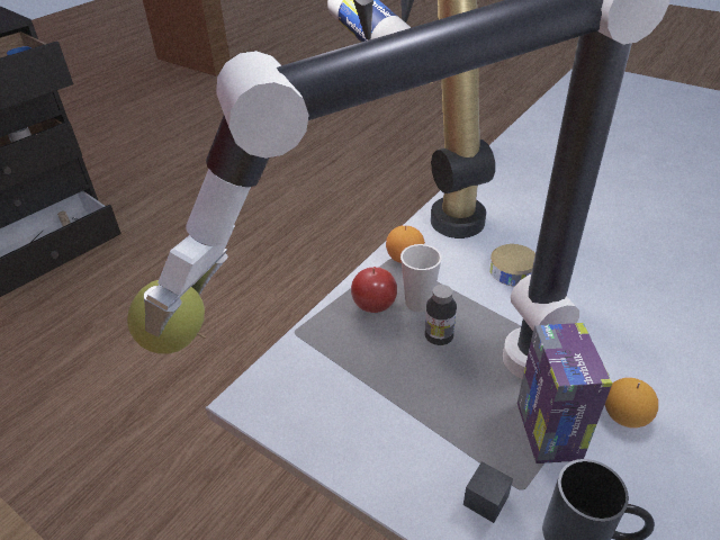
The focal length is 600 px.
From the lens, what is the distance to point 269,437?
0.83m

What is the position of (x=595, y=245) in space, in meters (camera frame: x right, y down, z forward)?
(0.446, -0.046, 1.137)

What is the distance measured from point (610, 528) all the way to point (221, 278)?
1.75 meters

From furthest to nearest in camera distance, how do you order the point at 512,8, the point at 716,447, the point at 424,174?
the point at 424,174, the point at 716,447, the point at 512,8

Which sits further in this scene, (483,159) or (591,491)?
(483,159)

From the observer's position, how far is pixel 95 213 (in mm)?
2261

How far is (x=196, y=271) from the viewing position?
580 mm

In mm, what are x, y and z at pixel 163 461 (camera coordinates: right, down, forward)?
(-529, 517, 1619)

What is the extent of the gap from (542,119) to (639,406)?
0.94 metres

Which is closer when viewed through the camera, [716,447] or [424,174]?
[716,447]

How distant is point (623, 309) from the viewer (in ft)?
3.30

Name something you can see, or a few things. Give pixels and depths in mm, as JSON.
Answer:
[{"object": "box", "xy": [561, 392], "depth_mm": 694}, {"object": "cup", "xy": [420, 278], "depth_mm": 954}, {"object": "mug", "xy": [594, 501], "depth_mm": 715}, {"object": "bottle", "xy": [440, 316], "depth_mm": 914}]

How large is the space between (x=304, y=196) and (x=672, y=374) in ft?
6.20

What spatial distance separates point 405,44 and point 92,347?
1749 mm

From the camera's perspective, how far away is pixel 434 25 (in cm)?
53.0

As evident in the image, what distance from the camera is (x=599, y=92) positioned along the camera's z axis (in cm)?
61.6

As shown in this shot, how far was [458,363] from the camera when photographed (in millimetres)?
925

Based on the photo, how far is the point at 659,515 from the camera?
28.87 inches
